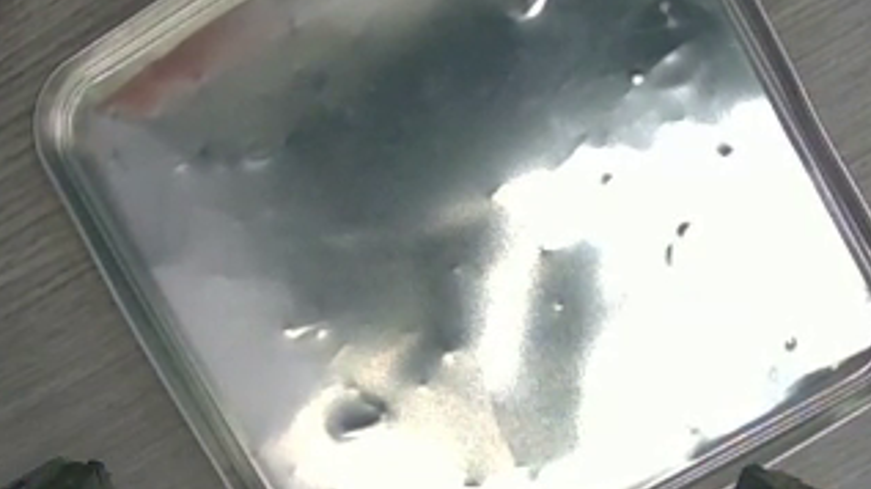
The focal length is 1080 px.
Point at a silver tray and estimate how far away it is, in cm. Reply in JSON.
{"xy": [476, 223], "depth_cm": 29.4}
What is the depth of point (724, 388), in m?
0.294
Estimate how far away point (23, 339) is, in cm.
30.9
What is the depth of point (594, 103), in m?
0.288
